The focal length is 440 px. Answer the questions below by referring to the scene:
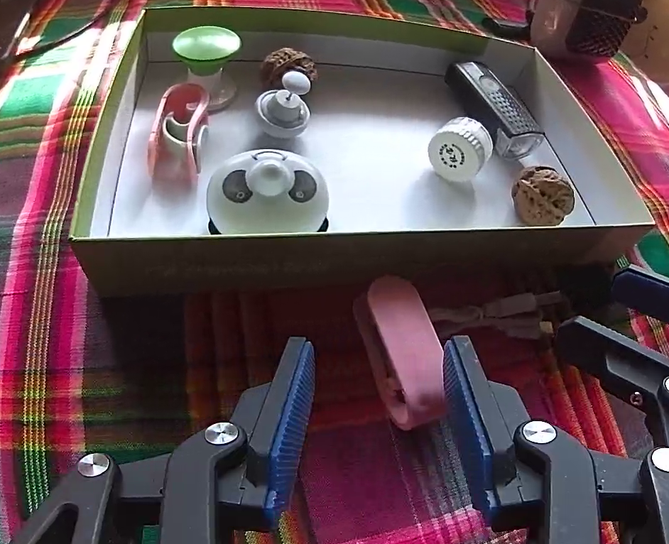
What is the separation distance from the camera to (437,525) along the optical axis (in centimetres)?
12.1

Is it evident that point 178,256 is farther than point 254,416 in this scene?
Yes

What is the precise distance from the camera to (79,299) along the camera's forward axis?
13.9 cm

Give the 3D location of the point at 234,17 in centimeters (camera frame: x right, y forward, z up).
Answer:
(-5.5, 19.5, 13.0)

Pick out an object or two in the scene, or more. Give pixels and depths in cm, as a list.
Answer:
- pink clip (405, 351): 12.7 cm
- shallow box (349, 252): 13.7 cm

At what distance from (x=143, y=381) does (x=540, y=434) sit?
11.6cm

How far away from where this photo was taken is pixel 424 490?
0.417ft

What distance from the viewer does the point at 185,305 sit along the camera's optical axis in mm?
146

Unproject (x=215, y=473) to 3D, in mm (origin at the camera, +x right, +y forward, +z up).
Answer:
(-22, 73, -37)

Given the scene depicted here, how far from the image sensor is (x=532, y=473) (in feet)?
0.231

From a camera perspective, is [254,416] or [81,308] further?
[81,308]

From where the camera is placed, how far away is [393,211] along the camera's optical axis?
7.24 inches

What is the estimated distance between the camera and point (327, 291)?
0.521ft

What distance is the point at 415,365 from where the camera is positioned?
125 mm

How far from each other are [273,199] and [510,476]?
0.380 feet

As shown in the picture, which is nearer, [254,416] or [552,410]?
[254,416]

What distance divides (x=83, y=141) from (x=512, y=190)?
203mm

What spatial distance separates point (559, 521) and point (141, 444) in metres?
0.116
